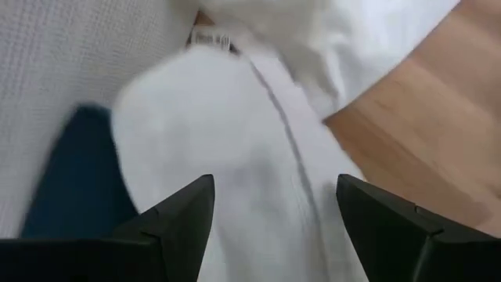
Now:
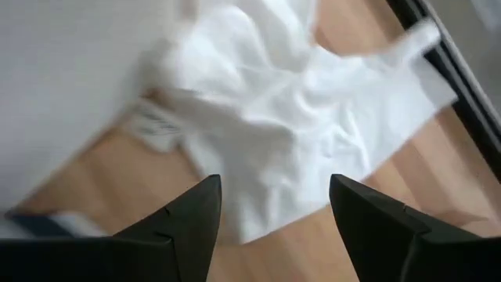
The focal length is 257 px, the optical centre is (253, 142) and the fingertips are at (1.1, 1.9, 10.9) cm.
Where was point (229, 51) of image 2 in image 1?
out of view
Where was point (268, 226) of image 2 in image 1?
[338, 98]
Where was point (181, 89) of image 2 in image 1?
out of view
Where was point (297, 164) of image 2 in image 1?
[343, 12]
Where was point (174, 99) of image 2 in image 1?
[213, 12]
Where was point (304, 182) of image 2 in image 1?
[360, 29]
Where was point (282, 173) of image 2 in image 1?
[329, 30]
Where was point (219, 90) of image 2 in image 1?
out of view
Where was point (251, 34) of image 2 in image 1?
out of view
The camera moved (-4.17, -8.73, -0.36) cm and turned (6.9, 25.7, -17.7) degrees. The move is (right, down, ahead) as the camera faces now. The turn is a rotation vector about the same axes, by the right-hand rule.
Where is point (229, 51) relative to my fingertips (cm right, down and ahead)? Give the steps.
In image 1: out of view, so can't triangulate
Depth ≈ 25.9 cm
Right of the camera = (x - centre x) · depth / focal length = (229 - 253) · 25.9 / 257 = -2.4 cm
Down from the camera = (y - centre y) · depth / focal length = (51 - 142) · 25.9 / 257 = -9.2 cm
From the fingertips = (right, down, depth) - fingertips = (-2.4, -9.2, 25.9) - (1.1, 1.9, 10.9) = (-3.5, -11.1, 15.0) cm
Between the fingers? no
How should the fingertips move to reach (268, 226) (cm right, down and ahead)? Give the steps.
In image 1: (338, 98)
Lens distortion: small
Corrected for the turn = (338, 98) rotated by (-6.9, -25.7, 17.7) degrees = (225, 140)
Parallax in y = 140 - 226 = -86 px
Pixels from centre = 140 - 142 = -2 px
Depth = (focal length · move down - pixels from centre · move ahead) / parallax = (257 · (-8.73) - (-2) · (-0.36)) / (-86) = (-2243.61 - 0.72) / (-86) = -2244.33 / (-86) = 26.1 cm
Right of the camera = (x - centre x) · depth / focal length = (268 - 253) · 26.1 / 257 = 1.5 cm
Down from the camera = (y - centre y) · depth / focal length = (226 - 142) · 26.1 / 257 = 8.5 cm
From the fingertips = (right, down, depth) - fingertips = (1.5, 8.5, 26.1) - (1.1, 1.9, 10.9) = (0.4, 6.6, 15.2) cm
Between the fingers? no
